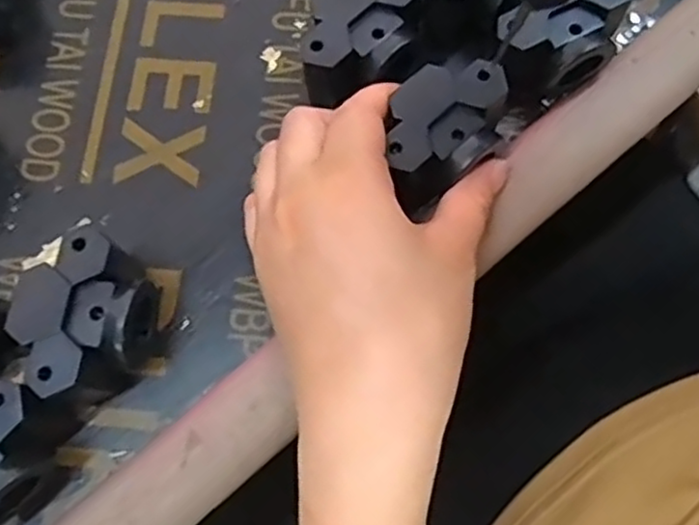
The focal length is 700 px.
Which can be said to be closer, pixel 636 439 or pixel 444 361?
pixel 444 361

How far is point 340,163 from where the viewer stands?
9.09 inches

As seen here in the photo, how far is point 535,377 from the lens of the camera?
1.452 ft

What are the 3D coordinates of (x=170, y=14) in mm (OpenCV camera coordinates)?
(-82, -113, 318)

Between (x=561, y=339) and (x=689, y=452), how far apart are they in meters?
0.14

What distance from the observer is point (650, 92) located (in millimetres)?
282

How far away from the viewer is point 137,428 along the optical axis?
0.27 m

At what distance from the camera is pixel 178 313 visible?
0.28 metres

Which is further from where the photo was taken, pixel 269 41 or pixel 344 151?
pixel 269 41

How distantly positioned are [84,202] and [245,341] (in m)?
0.09

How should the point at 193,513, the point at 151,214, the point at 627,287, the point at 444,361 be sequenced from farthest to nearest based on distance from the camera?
the point at 627,287 → the point at 151,214 → the point at 193,513 → the point at 444,361

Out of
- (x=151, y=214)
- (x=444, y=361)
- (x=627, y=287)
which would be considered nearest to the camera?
(x=444, y=361)

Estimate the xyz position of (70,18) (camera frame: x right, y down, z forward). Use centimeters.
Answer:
(-12.7, -11.1, 31.9)

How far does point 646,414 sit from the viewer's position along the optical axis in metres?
0.31

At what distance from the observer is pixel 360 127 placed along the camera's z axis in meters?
0.24

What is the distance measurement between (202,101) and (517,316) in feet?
0.79

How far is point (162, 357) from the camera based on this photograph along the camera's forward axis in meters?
0.28

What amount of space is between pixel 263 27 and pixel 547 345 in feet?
0.85

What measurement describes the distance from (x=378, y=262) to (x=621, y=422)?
0.16 metres

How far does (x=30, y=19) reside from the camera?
1.070 feet

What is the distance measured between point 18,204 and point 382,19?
0.554 ft

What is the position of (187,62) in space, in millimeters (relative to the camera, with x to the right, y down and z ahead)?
(-72, -89, 310)

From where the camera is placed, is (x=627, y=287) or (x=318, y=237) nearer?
(x=318, y=237)
